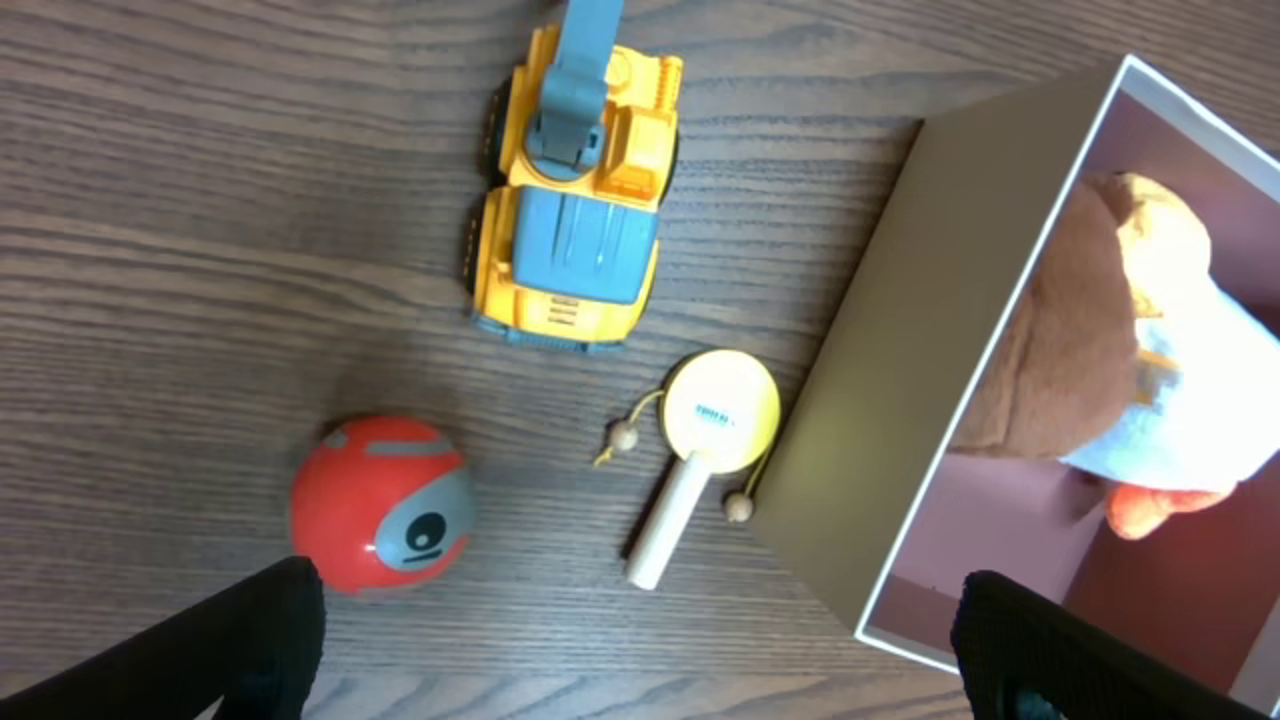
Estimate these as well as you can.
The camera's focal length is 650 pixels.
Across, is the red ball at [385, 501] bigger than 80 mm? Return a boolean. False
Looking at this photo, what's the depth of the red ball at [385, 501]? Close to 19.2 cm.
